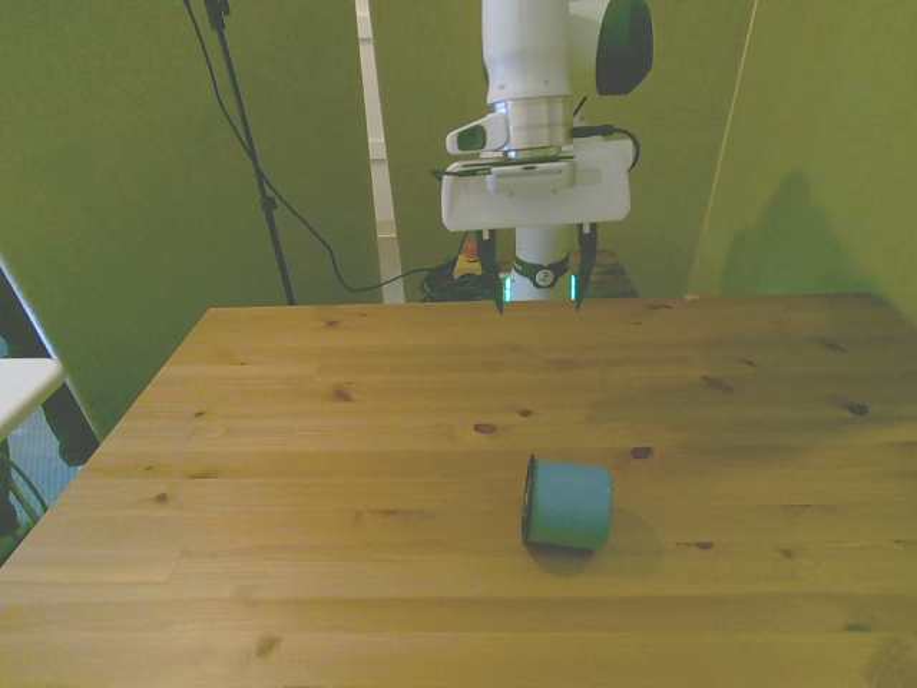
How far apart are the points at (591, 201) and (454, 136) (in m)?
0.153
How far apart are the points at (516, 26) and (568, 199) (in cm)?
16.7
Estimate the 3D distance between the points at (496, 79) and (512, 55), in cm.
2.8
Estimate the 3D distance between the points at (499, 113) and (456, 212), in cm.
10.9
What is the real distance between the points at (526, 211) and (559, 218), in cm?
3.5
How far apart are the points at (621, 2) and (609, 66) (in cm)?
6.1
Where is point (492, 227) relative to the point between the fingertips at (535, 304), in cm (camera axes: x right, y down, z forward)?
-5.1, -8.2, -3.2
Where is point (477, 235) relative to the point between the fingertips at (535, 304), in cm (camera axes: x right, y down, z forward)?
-6.6, -7.3, -2.6
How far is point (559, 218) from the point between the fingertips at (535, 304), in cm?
10.3
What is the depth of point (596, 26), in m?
0.572
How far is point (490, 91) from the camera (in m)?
0.554
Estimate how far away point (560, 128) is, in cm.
54.7
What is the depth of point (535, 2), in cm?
50.5
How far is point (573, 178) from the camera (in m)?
0.575
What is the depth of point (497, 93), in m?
0.544
